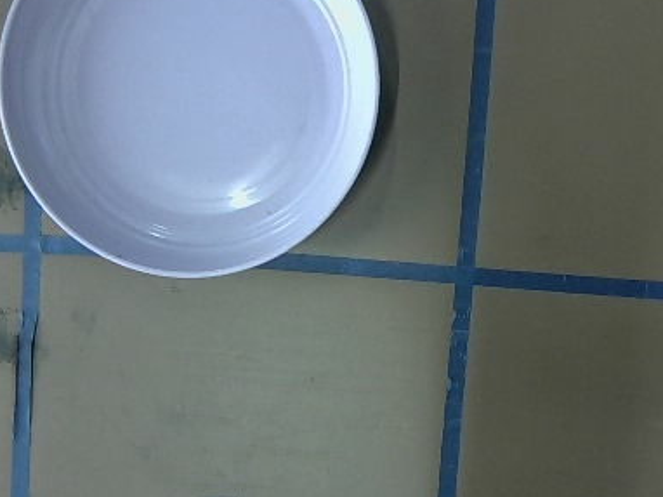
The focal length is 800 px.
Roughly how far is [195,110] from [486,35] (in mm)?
162

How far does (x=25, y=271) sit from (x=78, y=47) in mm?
127

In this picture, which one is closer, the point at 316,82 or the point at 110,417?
the point at 316,82

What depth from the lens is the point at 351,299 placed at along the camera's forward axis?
441 millimetres

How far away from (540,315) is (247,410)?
6.70 inches

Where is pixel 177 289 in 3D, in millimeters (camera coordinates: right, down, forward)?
(-84, 22, 456)

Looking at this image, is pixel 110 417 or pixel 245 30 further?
pixel 110 417

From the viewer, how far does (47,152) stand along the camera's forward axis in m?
0.44

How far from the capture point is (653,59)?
1.327 feet

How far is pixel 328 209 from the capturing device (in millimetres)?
413

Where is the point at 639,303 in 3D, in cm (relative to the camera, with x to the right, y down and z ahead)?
(16.5, 3.0, 41.8)

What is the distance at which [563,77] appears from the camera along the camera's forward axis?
16.25 inches

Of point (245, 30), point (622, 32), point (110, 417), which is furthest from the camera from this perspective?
point (110, 417)

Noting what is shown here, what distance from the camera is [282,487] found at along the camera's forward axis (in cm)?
45.8

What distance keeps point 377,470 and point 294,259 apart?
125mm

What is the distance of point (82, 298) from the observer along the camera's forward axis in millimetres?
464

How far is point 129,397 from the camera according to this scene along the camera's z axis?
466 mm

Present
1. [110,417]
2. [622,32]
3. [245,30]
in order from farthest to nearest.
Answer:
[110,417], [245,30], [622,32]

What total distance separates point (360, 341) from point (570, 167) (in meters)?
0.15

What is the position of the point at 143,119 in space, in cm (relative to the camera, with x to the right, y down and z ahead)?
(-10.1, -7.0, 44.6)

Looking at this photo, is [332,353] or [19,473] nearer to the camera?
[332,353]

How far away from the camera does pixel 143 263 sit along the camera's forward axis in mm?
430

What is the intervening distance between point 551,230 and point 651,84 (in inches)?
3.68
